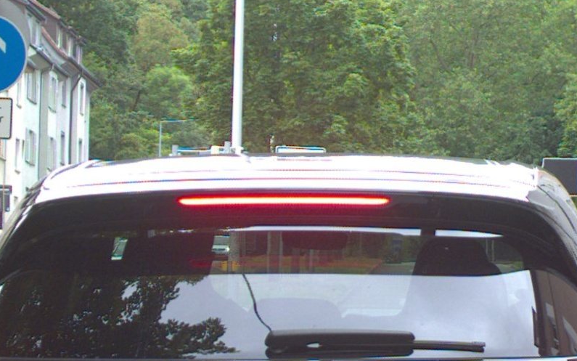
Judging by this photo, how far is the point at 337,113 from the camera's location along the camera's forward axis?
63.3 meters

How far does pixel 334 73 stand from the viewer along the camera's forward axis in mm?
61564

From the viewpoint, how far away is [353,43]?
6529cm

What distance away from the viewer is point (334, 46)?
64.3 m

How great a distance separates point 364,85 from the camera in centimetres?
6094

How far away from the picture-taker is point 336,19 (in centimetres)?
6108
